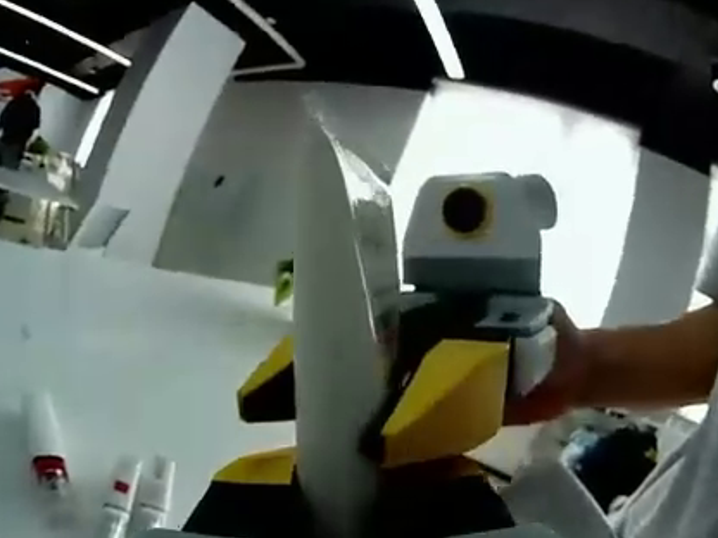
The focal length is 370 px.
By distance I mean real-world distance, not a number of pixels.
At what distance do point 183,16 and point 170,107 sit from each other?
0.797 m

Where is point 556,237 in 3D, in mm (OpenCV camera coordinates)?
(1346, -224, 2235)

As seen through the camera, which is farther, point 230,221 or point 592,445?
point 230,221

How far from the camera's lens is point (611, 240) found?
6.801 feet

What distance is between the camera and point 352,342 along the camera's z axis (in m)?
0.082

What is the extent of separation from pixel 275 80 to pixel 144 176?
1724 millimetres

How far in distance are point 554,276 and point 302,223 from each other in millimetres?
2503

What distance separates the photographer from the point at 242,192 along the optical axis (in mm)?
3243

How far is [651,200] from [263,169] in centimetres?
323.9

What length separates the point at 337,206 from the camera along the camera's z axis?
88mm

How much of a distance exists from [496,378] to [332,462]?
0.163 feet

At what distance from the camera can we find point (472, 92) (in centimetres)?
260.2

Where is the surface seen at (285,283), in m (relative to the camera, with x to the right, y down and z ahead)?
(-0.249, 0.049, 1.227)

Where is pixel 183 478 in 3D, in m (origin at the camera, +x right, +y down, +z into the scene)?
(-0.198, 0.236, 0.331)

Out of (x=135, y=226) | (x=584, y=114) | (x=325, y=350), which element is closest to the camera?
(x=325, y=350)

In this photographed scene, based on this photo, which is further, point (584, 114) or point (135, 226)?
point (135, 226)

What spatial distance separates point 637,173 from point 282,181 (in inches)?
114.30

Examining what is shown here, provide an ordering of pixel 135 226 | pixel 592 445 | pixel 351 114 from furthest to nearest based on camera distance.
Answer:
pixel 351 114 → pixel 135 226 → pixel 592 445

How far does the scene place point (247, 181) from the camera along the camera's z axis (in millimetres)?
3244

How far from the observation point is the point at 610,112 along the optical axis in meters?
2.141

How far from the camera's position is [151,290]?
95.1 centimetres

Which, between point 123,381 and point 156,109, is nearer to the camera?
point 123,381

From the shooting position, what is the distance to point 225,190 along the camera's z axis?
332.6 centimetres
